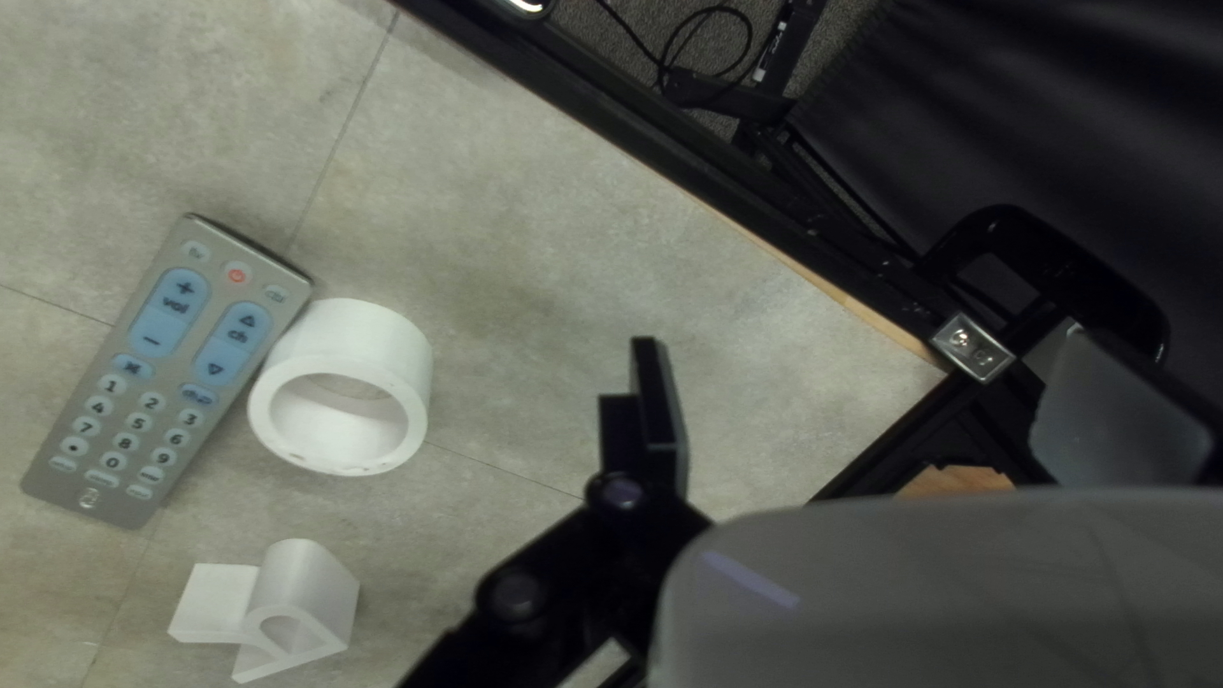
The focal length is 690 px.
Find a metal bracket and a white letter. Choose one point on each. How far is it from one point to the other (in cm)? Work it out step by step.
Metal bracket: pixel (974, 348), depth ≈ 32.1 cm
White letter: pixel (317, 592), depth ≈ 34.2 cm
Offset across the image ≈ 33.9 cm
Depth offset = 34.2 − 32.1 = 2.1 cm
Total distance = √(offset across the image² + depth offset²) = √(33.9² + 2.1²) = 34.0 cm
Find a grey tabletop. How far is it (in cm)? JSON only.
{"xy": [509, 229], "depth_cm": 26.7}
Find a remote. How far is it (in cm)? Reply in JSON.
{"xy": [122, 426], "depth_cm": 27.0}
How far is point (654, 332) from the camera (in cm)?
30.5
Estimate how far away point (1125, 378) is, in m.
0.13
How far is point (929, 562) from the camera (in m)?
0.07
